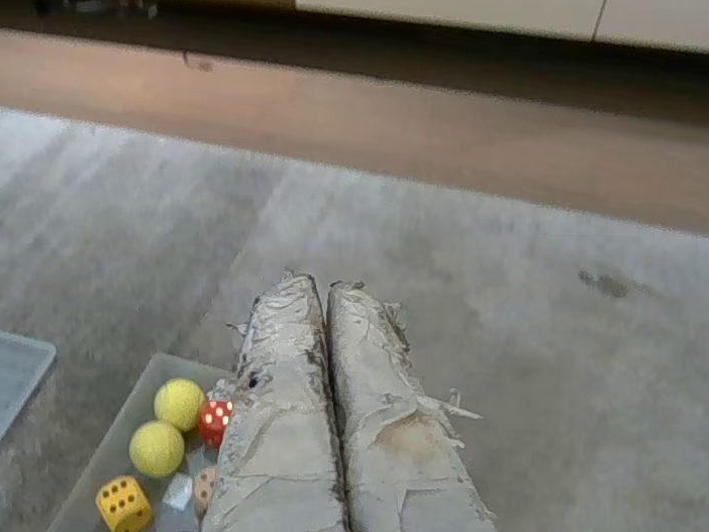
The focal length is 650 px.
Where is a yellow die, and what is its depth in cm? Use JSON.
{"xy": [122, 501], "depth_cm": 73.9}
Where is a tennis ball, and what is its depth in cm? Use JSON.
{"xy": [158, 440], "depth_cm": 78.0}
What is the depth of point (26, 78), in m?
1.489
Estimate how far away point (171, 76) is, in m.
1.446
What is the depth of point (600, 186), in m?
1.104
